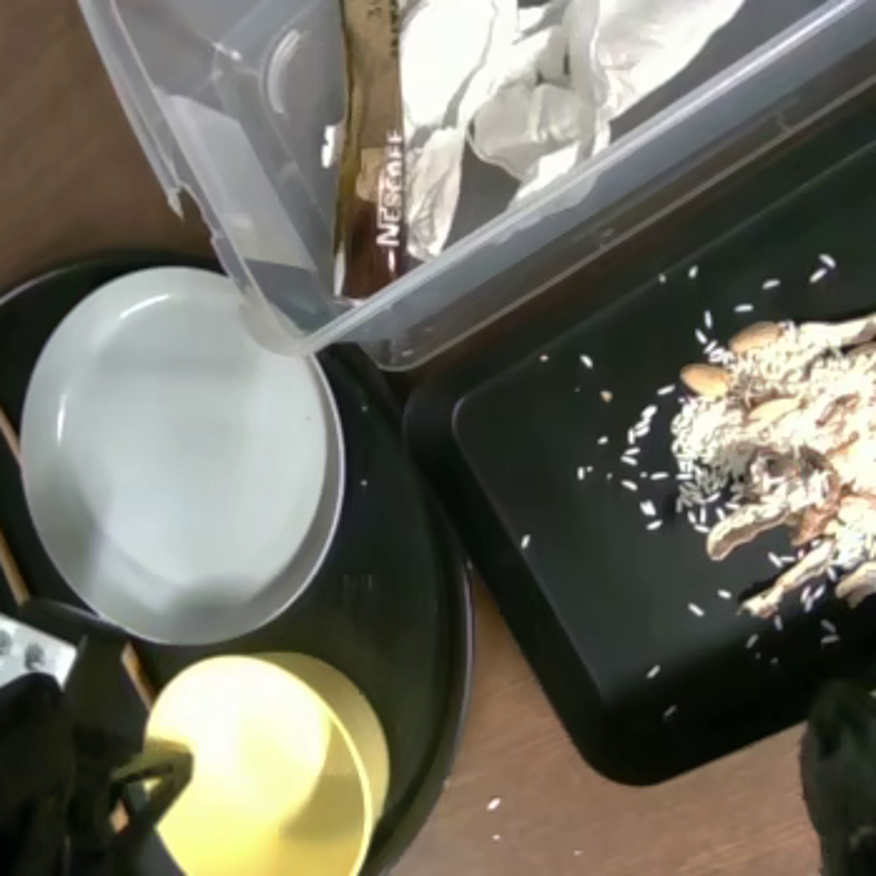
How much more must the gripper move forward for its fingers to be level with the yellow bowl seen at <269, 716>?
0.237 m.
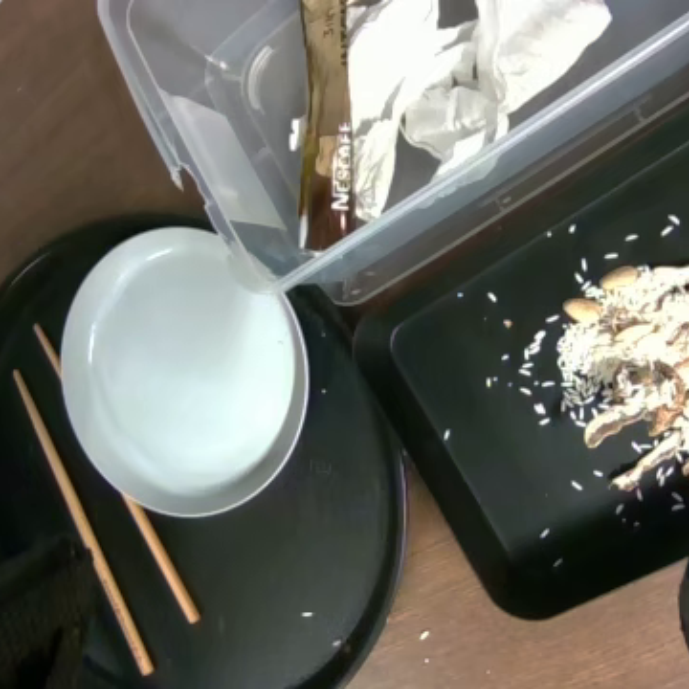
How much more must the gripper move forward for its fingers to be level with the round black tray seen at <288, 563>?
0.233 m.
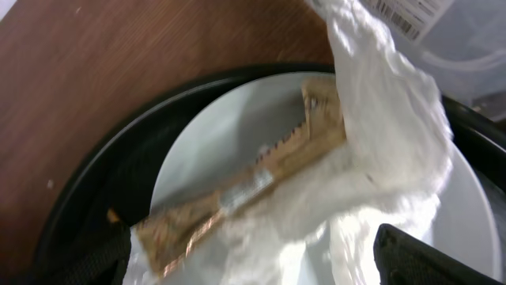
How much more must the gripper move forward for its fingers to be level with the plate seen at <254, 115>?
0.089 m.
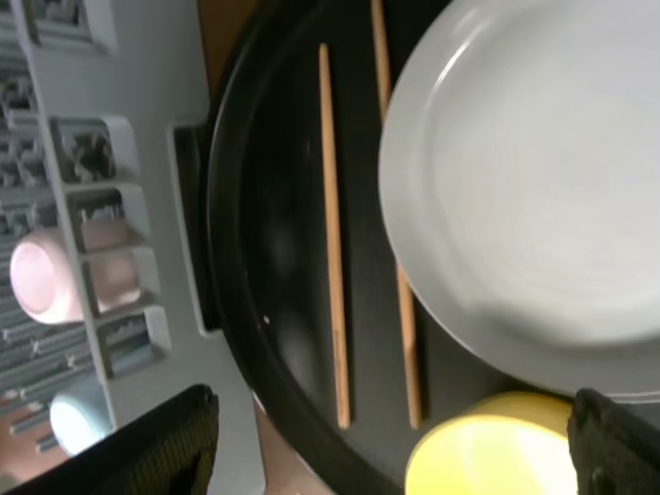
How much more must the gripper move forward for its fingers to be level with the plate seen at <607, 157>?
0.115 m.
